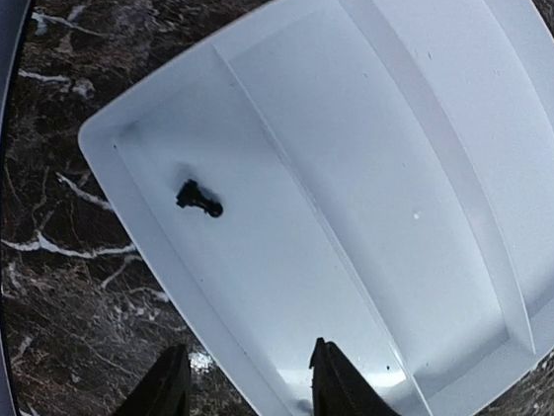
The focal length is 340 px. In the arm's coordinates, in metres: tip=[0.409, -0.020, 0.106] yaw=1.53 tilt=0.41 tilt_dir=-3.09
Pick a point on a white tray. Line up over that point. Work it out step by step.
White tray: at (373, 124)
Where the gripper would land: (256, 276)
Gap right in the image ≈ 0.067 m
Gap up in the image ≈ 0.083 m
Image right, in the arm's axes = (cos(yaw), sin(yaw)) = (cos(1.53), sin(1.53)) = (0.041, 0.999)
Image up, in the arm's axes = (-sin(yaw), cos(yaw)) = (-0.999, 0.041)
Move = gap right * image right + gap up * image up = 0.067 * (0.041, 0.999) + 0.083 * (-0.999, 0.041) = (-0.080, 0.070) m
New position = tip + move = (0.409, -0.020) + (-0.080, 0.070) = (0.329, 0.050) m
Length of the move = sqrt((-0.080)^2 + 0.070^2) = 0.106 m
Lined up before the move (within 0.02 m)? 0.106 >= 0.02, so no
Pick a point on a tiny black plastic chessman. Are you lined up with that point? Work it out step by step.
Tiny black plastic chessman: at (189, 198)
Where the gripper would land: (256, 276)
Gap right in the image ≈ -0.036 m
Gap up in the image ≈ 0.045 m
Image right, in the arm's axes = (cos(yaw), sin(yaw)) = (cos(1.53), sin(1.53)) = (0.041, 0.999)
Image up, in the arm's axes = (-sin(yaw), cos(yaw)) = (-0.999, 0.041)
Move = gap right * image right + gap up * image up = -0.036 * (0.041, 0.999) + 0.045 * (-0.999, 0.041) = (-0.046, -0.034) m
New position = tip + move = (0.409, -0.020) + (-0.046, -0.034) = (0.363, -0.054) m
Length of the move = sqrt((-0.046)^2 + (-0.034)^2) = 0.057 m
Lined up (within 0.02 m)? 0.057 >= 0.02, so no
